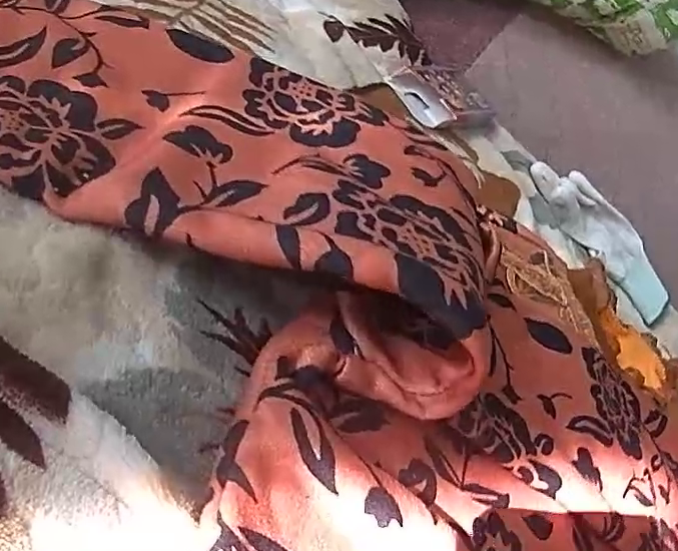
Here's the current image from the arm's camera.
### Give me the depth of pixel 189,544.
13.4 cm

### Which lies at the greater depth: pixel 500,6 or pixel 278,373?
pixel 500,6

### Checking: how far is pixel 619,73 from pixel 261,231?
48.8 cm

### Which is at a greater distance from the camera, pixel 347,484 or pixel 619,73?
pixel 619,73

